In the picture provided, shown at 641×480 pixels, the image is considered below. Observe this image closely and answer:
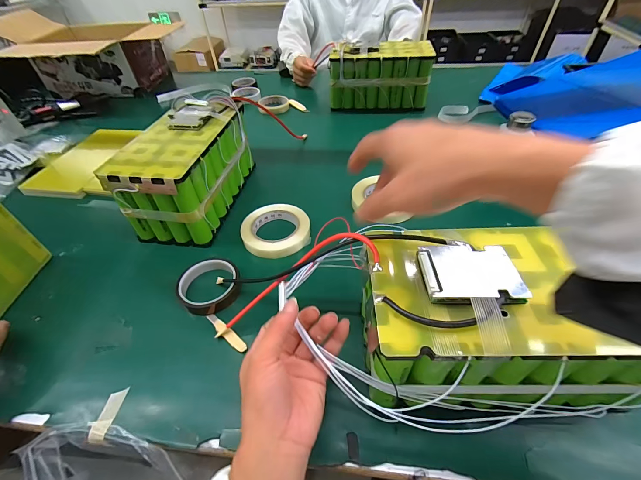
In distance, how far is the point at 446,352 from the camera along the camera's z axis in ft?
0.74

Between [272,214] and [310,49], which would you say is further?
[310,49]

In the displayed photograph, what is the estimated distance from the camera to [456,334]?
23.4 centimetres

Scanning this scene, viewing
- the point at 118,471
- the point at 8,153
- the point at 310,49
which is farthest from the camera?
the point at 310,49

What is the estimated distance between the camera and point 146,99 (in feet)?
3.43

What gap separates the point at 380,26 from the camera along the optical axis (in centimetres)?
115.3

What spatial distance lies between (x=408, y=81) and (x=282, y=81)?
48.7 centimetres

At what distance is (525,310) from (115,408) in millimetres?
439

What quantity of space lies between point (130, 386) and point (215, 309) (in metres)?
0.13

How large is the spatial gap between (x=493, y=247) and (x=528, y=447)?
7.98 inches

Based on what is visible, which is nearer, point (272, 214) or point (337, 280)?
point (337, 280)

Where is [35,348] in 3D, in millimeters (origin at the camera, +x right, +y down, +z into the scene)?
(-385, 146, 399)

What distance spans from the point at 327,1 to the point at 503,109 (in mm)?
913

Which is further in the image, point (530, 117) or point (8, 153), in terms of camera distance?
point (8, 153)

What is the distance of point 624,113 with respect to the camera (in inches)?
20.57

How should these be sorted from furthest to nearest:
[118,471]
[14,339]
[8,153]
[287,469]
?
[8,153]
[118,471]
[14,339]
[287,469]

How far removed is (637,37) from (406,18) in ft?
4.48

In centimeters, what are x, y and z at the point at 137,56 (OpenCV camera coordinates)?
(-60.7, -60.7, 98.0)

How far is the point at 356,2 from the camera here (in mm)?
1152

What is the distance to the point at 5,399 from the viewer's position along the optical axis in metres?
0.36

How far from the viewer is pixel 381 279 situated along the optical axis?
0.907ft

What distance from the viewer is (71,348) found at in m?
0.39

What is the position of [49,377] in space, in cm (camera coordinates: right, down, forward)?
(-33.8, 17.2, 36.9)
